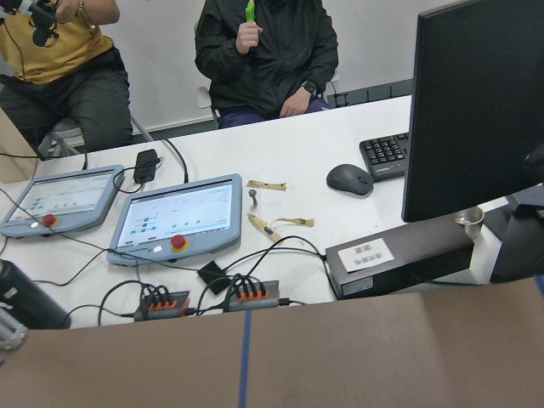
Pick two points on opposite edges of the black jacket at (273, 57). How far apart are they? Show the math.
True size ≈ 55.5 cm
Opposite edges: (196, 57), (337, 57)
Apparent size = 337 - 196 = 141 px
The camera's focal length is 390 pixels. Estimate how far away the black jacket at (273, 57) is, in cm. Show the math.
Distance = focal length · true size / apparent size = 390 · 55.5 / 141 = 153.5 cm
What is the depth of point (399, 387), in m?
0.462
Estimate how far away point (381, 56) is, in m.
2.276
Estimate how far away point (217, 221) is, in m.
0.842
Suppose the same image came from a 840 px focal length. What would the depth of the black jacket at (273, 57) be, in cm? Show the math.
Distance = focal length · true size / apparent size = 840 · 55.5 / 141 = 330.6 cm
